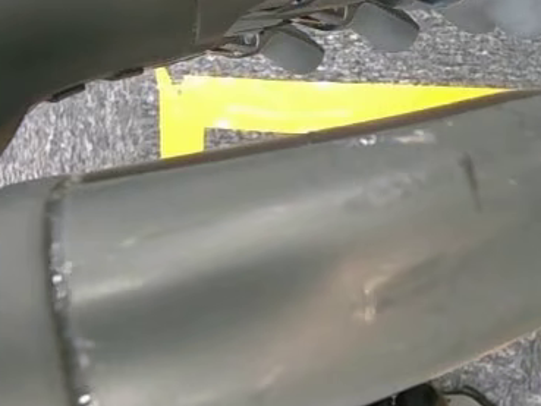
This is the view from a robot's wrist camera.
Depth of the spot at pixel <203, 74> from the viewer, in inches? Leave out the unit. 30.6
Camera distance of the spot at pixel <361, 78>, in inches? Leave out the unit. 26.8
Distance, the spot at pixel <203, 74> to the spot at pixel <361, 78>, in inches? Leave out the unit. 7.9
